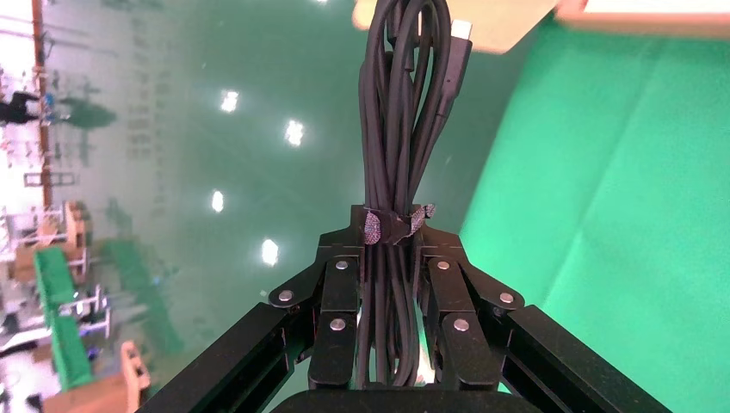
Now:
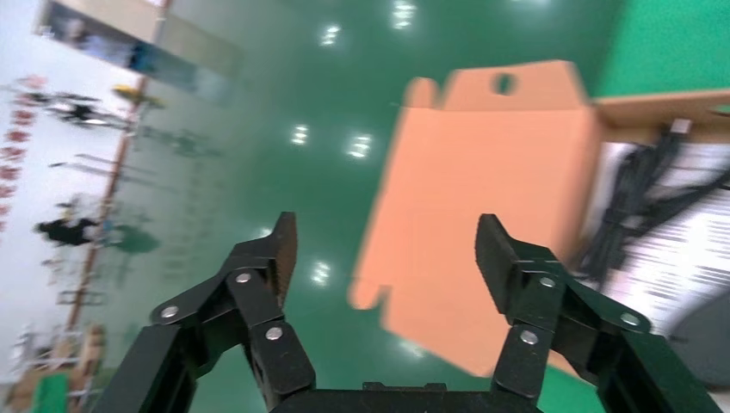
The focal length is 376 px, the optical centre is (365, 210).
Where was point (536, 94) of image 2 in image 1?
out of view
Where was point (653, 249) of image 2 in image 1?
out of view
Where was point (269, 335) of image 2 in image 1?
on the gripper
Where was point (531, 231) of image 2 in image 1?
out of view
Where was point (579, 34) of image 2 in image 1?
out of view
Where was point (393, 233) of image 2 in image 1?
out of view
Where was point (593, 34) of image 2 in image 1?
out of view
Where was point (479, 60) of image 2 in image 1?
out of view
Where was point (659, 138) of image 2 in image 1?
out of view
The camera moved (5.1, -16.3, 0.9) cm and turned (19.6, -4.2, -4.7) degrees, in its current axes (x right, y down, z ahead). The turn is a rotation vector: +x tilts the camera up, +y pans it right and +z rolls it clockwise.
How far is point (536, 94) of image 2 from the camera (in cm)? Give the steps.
Match in image 1: out of view, so can't triangulate
Estimated depth: about 45.3 cm
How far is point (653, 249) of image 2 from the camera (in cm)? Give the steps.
Match in image 1: out of view, so can't triangulate
Estimated depth: about 34.9 cm
